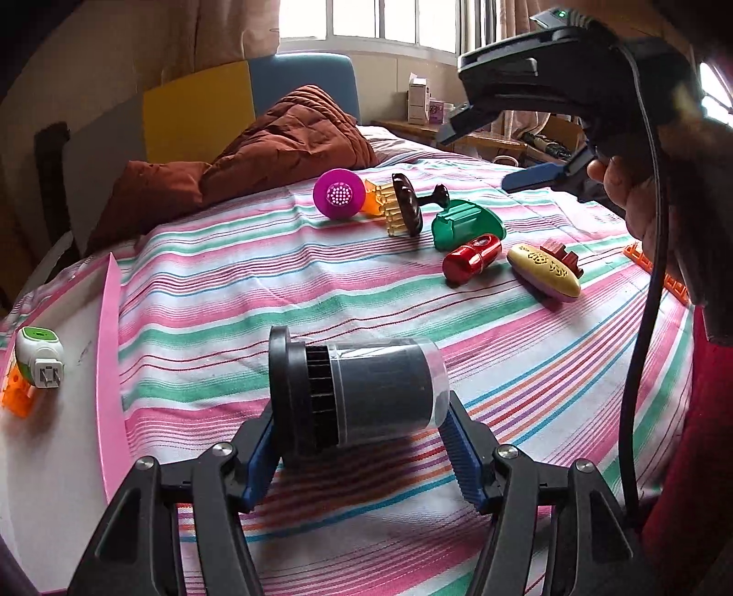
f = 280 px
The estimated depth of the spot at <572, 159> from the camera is 13 centimeters.
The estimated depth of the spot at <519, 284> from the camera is 21 centimeters.
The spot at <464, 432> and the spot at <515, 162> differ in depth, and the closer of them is the spot at <464, 432>.
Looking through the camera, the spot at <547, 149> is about 112 centimeters away.
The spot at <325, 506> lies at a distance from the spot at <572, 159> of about 25 centimeters.
